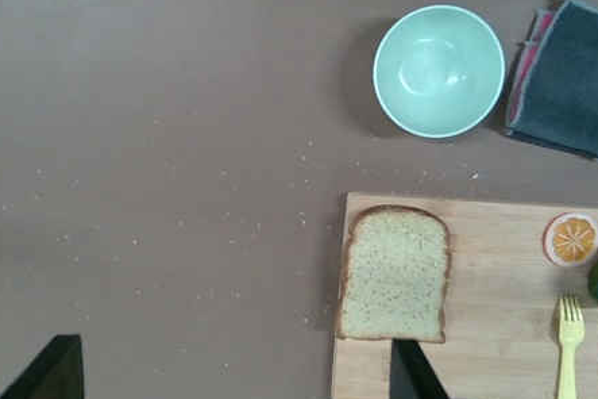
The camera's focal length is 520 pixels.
The side offset from the fingertips to the green bowl at (439,60) works out to 174 millimetres right.
The TCP, moving up or down in the tool frame to center on the green bowl at (439,60), needs to go 116 millimetres up.
